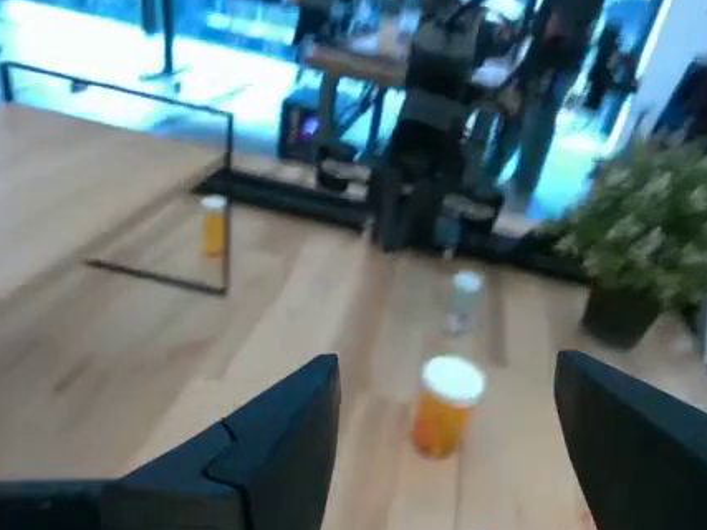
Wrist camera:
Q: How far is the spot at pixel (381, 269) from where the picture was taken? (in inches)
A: 25.3
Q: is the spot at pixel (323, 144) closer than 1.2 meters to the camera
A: Yes.
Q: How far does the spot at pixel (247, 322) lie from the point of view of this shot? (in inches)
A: 20.2
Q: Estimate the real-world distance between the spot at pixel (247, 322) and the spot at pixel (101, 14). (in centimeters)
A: 461.7
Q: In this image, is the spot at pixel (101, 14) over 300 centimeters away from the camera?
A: Yes.
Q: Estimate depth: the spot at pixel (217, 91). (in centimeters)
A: 377.0
